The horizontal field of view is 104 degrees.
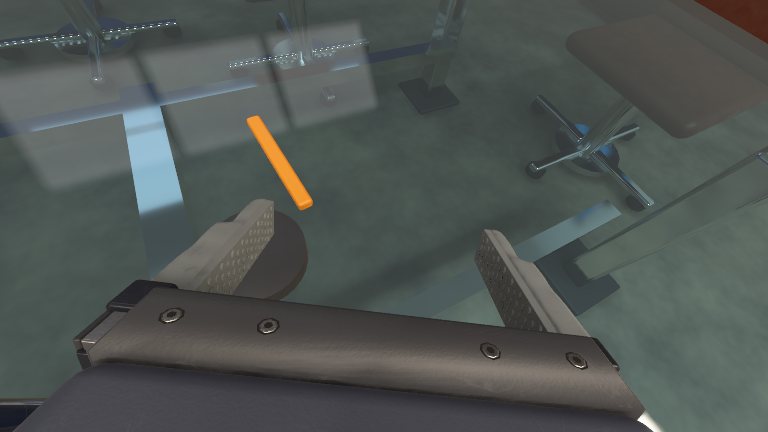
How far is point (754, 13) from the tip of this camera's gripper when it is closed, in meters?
1.796

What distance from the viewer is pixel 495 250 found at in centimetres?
14.4

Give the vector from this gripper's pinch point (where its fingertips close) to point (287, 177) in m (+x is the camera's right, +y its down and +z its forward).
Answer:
(-0.113, -0.054, 0.200)

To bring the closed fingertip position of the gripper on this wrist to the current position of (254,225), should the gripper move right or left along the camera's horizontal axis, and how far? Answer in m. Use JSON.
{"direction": "left", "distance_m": 0.054}

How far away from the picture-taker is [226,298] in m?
0.073

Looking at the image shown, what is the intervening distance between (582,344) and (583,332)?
0.028 meters

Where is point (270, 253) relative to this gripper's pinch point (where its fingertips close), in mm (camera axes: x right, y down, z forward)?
(-119, 32, 164)

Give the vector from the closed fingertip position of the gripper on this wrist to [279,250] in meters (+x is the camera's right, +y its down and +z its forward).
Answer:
(-0.111, 0.030, 0.168)

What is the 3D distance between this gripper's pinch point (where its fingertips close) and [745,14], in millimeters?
1802

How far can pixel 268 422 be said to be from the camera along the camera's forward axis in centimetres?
4.9

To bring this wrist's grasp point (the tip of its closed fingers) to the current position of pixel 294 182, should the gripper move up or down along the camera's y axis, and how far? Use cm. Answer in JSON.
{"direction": "up", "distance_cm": 4.8}

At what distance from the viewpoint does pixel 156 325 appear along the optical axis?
63 mm

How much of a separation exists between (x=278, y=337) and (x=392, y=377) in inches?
1.00

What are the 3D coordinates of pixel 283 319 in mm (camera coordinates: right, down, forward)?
(-23, 24, 69)

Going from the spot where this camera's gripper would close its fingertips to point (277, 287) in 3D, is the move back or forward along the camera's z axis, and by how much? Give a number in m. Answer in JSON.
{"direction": "forward", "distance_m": 0.152}

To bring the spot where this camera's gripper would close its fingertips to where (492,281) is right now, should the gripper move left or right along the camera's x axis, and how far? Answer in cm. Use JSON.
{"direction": "right", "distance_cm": 5.4}

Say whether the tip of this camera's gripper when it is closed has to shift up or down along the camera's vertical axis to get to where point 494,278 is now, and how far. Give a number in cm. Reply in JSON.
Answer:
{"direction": "down", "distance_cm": 2.1}

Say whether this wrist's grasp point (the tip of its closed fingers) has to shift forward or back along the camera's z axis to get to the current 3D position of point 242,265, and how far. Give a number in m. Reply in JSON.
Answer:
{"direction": "back", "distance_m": 0.037}

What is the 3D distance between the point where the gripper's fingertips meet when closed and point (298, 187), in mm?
222
